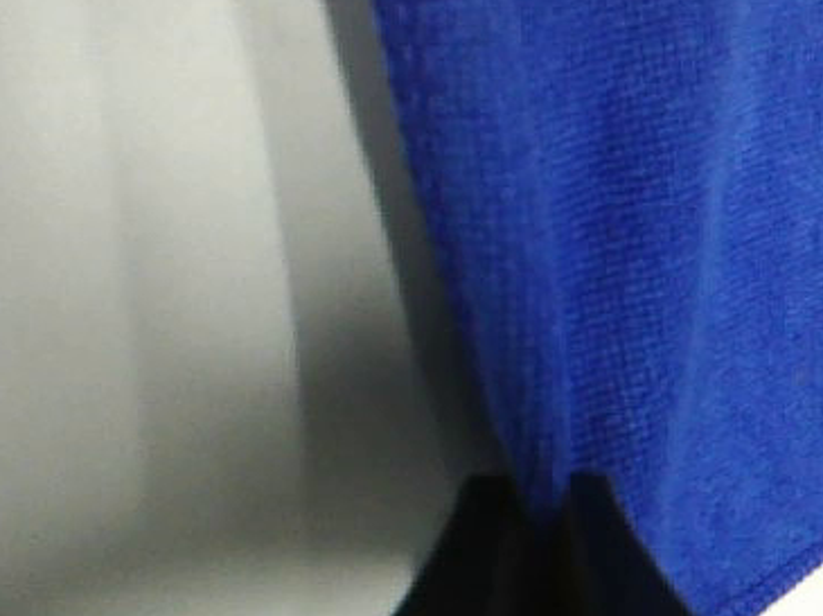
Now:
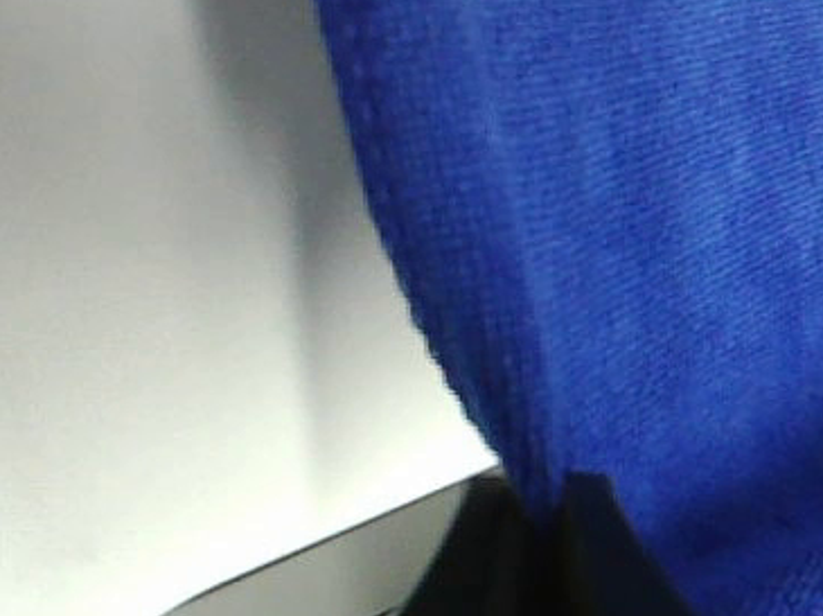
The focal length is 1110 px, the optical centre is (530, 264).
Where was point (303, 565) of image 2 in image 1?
out of view
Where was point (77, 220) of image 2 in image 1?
out of view
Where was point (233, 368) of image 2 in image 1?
out of view
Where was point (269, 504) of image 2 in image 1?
out of view
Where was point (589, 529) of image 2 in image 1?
on the gripper
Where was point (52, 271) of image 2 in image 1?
out of view
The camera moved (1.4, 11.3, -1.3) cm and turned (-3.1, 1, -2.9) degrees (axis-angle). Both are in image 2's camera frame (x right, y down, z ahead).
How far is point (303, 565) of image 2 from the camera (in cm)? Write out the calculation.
Match in image 1: out of view, so can't triangulate
Estimated depth: about 18.3 cm
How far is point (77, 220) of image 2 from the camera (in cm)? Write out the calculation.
Match in image 1: out of view, so can't triangulate
Estimated depth: about 14.5 cm
